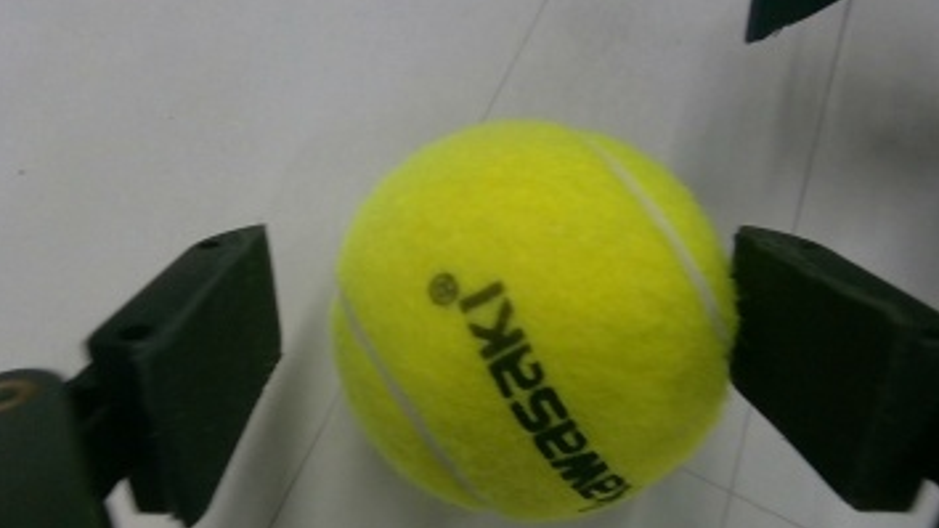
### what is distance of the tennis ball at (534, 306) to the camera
Approximately 8.0 cm.

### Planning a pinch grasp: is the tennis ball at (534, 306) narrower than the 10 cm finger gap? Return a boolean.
True

